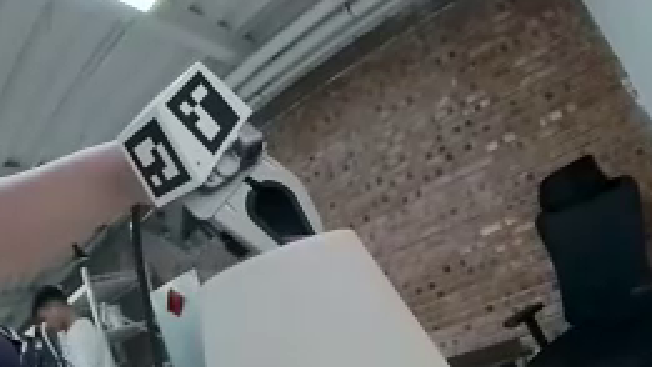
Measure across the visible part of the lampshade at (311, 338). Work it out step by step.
Physical size ~ 15.9 cm
Edge pixels: (206, 348), (423, 329)
Apparent size = sqrt((423 - 206)**2 + (348 - 329)**2) = 218 px
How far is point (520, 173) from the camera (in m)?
1.929
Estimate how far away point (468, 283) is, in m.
2.086
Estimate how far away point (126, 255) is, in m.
3.403
